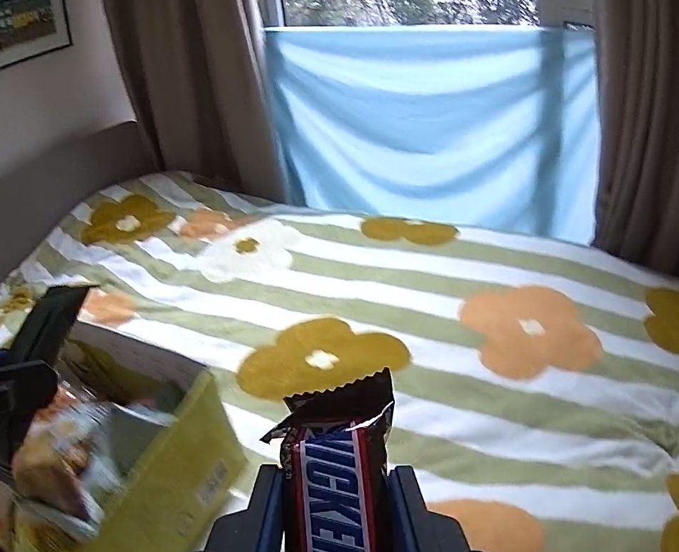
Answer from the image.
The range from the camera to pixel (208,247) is 119.1 cm.
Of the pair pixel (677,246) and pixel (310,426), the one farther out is pixel (677,246).
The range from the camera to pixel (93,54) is 133.9 cm.
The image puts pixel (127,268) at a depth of 109.1 cm.
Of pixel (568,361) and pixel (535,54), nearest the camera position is pixel (568,361).
